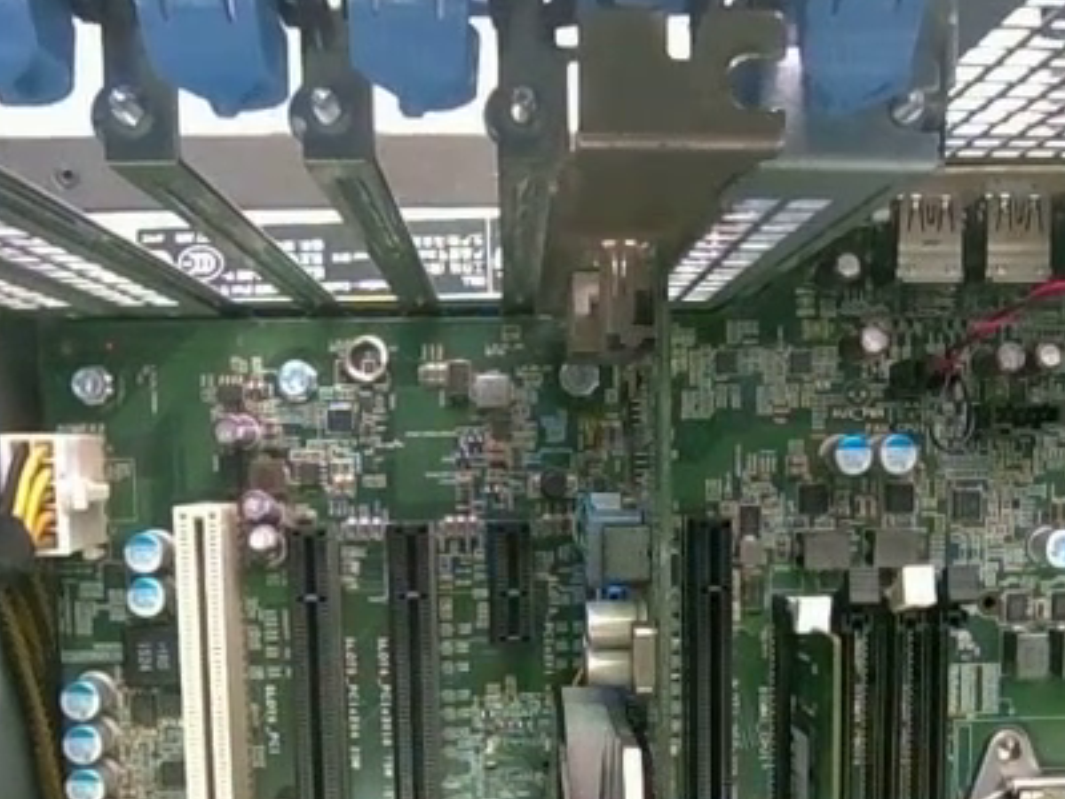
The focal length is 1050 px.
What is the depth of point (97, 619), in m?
0.216
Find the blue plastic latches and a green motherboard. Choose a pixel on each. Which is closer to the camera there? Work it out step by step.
Blue plastic latches: at (219, 6), depth ≈ 9.2 cm
Green motherboard: at (432, 456), depth ≈ 21.9 cm
Compare the depths: 9.2 < 21.9
Answer: blue plastic latches
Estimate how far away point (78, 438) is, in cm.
20.1
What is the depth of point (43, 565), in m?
0.214
